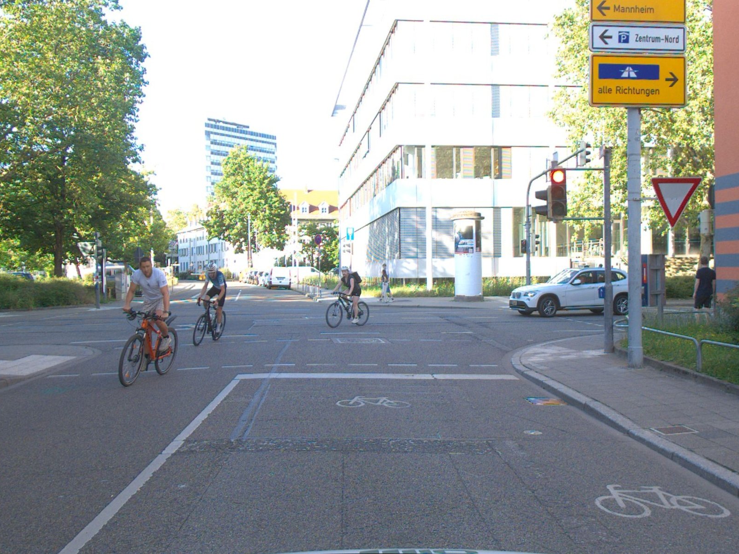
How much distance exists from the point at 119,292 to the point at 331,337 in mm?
30508

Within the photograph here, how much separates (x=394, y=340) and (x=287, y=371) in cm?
528

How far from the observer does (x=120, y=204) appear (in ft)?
147

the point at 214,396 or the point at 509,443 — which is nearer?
the point at 509,443

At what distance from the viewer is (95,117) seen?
108ft

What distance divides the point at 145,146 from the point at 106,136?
9125mm

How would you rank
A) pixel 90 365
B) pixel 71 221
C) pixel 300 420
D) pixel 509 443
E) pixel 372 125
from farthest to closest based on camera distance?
pixel 372 125
pixel 71 221
pixel 90 365
pixel 300 420
pixel 509 443

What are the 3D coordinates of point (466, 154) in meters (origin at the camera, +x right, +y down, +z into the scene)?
(6.24, -7.46, 47.68)

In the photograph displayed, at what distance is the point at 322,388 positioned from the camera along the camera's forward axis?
9.99m

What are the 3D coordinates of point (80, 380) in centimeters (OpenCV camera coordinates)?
(-455, 155, 1182)

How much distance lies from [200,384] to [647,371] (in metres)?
6.42

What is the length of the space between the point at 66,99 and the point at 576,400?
3168 cm

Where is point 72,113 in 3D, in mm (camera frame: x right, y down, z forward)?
(-13625, -7142, 34381)

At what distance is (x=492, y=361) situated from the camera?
13.1 meters

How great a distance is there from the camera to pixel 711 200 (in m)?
18.7

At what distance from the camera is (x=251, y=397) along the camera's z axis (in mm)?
9340

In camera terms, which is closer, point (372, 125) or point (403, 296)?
point (403, 296)

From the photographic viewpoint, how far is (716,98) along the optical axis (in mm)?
17028

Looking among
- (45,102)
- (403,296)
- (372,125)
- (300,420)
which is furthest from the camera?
(372,125)

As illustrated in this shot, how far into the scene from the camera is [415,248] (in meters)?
47.2

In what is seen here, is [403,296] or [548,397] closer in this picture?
[548,397]

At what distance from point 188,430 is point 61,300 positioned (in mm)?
31105

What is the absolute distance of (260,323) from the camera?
22091 mm
